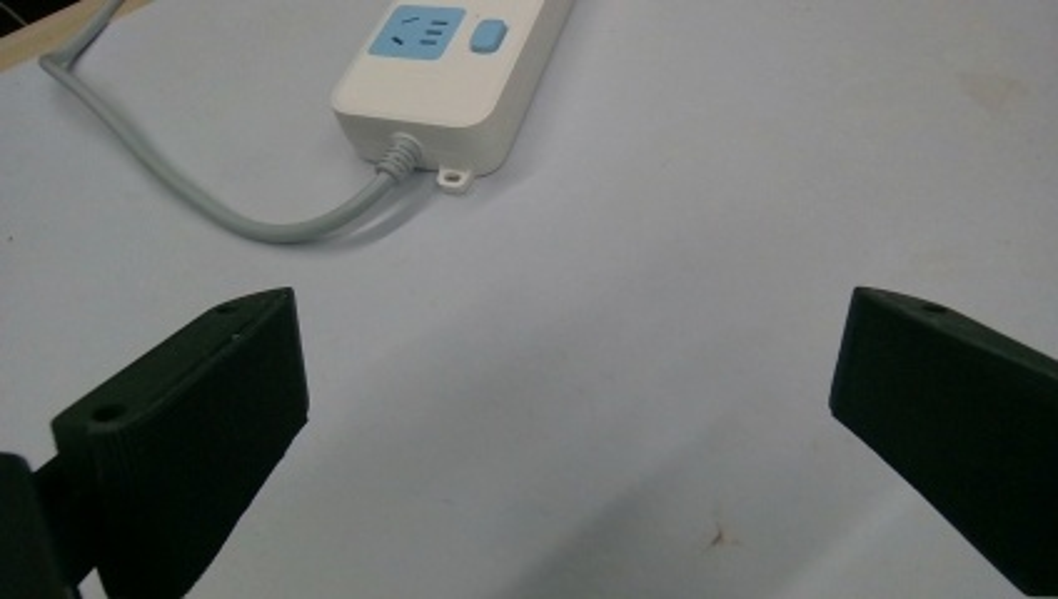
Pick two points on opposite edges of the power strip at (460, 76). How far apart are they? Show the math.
Actual size ≈ 7.3 cm
Edges: (370, 38), (526, 104)
Apparent size = sqrt((526 - 370)^2 + (104 - 38)^2) = 169 px
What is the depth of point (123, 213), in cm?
24.4
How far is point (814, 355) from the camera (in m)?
0.17
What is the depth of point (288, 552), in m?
0.16
